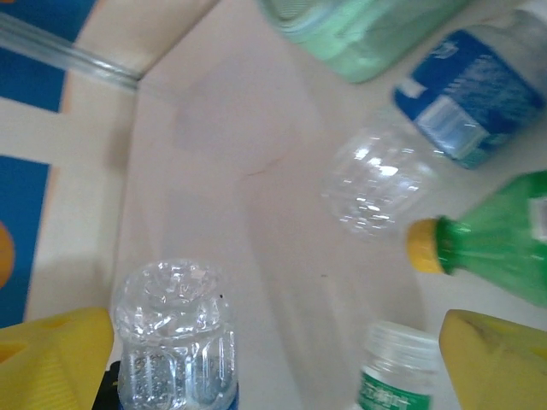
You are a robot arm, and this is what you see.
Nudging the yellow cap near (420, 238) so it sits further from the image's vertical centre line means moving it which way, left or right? right
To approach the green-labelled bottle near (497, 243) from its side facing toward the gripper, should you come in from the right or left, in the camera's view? left
